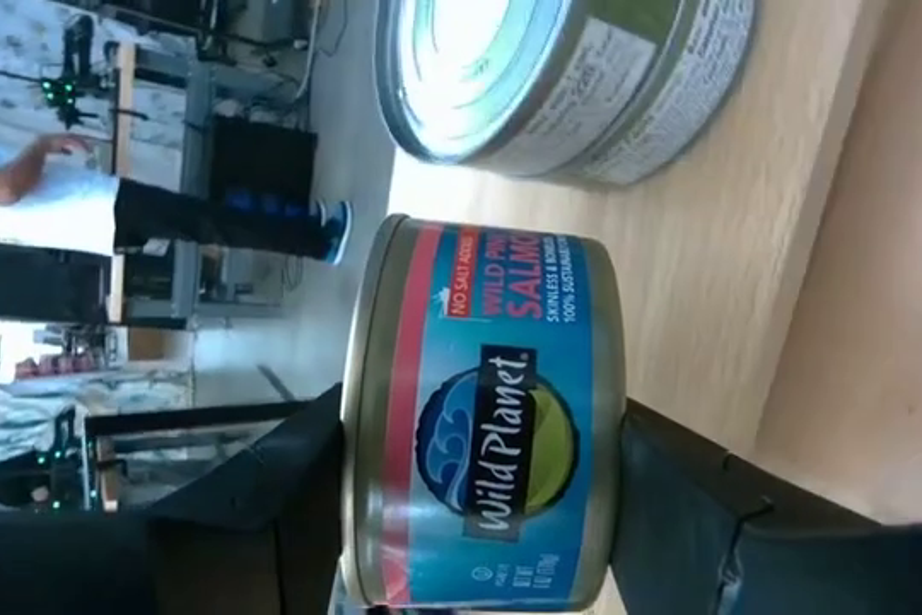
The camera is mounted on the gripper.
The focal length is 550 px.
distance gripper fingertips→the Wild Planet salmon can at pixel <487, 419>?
Distance from the claw tips to the Wild Planet salmon can at pixel <487, 419> is estimated at 28mm.

